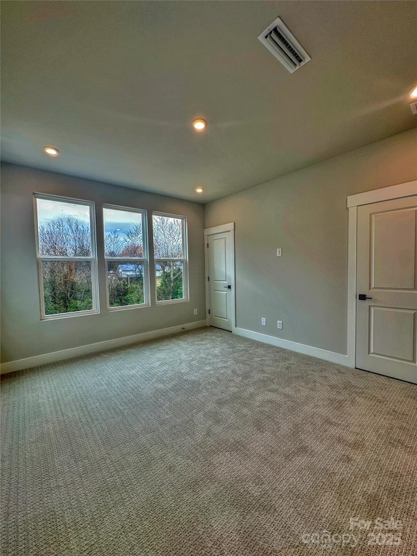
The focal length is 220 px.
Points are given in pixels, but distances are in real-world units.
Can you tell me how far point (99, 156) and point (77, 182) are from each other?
865 millimetres

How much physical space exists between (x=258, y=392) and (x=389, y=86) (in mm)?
2901

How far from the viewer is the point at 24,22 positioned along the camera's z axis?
1.27 metres

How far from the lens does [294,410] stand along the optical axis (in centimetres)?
201

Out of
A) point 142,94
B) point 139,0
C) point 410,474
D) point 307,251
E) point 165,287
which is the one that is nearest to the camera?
point 139,0

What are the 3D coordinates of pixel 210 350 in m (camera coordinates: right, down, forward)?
(0.03, 1.14, 3.53)

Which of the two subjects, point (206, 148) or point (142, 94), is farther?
point (206, 148)

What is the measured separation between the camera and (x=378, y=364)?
2.62 metres

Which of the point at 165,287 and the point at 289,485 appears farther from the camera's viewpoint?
the point at 165,287

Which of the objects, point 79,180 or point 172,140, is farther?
point 79,180

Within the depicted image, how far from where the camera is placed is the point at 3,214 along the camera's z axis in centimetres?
285

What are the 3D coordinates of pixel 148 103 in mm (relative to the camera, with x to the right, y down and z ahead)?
(-507, -1469, 1882)

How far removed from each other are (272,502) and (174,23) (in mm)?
2756

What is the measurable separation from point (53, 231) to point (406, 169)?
4472 millimetres

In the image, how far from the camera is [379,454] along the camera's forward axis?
1531 mm

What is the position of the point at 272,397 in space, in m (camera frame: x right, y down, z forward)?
(0.64, 1.18, 2.22)

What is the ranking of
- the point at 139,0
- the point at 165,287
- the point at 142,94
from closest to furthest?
the point at 139,0 < the point at 142,94 < the point at 165,287

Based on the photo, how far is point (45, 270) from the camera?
3.21 metres

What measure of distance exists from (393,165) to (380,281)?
4.19ft

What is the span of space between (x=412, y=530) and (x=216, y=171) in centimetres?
363

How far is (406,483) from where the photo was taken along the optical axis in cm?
133

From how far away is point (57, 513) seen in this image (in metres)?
1.21

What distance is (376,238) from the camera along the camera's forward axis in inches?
101
